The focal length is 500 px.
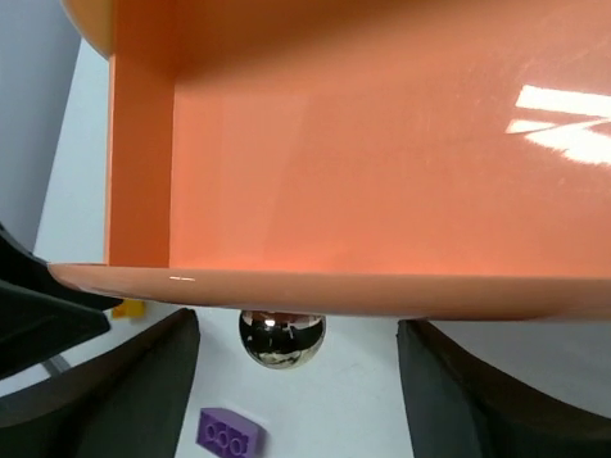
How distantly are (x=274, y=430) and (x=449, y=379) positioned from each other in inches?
13.30

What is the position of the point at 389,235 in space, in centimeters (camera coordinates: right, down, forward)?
(2.5, 0.2, 15.0)

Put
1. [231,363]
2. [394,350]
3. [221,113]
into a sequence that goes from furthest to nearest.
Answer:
[231,363] → [394,350] → [221,113]

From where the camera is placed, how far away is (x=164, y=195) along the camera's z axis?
8.31 inches

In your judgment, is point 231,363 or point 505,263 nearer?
point 505,263

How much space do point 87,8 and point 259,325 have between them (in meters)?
0.132

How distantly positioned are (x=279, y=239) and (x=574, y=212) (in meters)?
0.093

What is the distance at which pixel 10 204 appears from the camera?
2.367 ft

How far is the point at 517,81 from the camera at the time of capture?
0.430 ft

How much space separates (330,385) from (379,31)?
0.275m

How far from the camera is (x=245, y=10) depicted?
0.608ft

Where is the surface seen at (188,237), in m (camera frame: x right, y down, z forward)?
(-0.048, 0.004, 0.207)

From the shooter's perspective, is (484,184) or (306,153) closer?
(484,184)

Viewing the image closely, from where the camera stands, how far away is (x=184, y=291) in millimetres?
99

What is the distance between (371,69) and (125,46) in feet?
0.329

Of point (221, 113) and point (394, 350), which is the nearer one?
point (221, 113)

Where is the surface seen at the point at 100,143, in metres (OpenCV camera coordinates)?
(-0.250, -0.104, 0.627)

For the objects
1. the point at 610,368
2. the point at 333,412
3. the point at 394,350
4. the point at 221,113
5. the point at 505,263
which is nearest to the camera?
the point at 505,263

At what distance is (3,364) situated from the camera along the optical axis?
0.326m

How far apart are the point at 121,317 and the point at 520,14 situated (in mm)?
488

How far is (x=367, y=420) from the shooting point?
1.122ft

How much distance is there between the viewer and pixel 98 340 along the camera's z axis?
1.940 feet

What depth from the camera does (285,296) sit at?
86 millimetres
